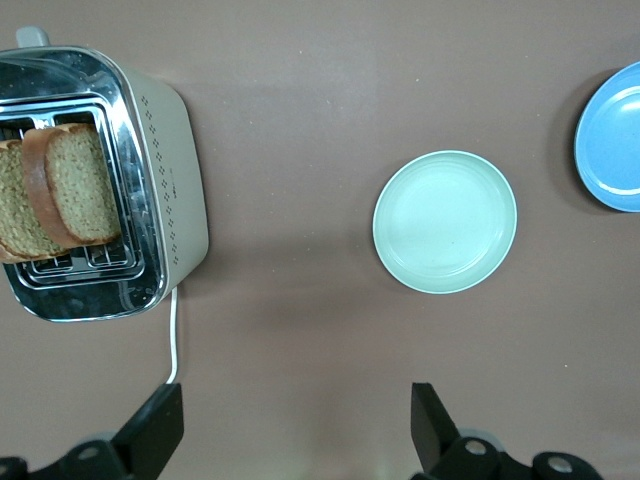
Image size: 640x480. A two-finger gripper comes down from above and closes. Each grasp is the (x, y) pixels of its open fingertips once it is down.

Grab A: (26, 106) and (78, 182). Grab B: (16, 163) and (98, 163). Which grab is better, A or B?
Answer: B

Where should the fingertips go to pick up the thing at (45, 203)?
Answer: [[22, 186], [99, 174]]

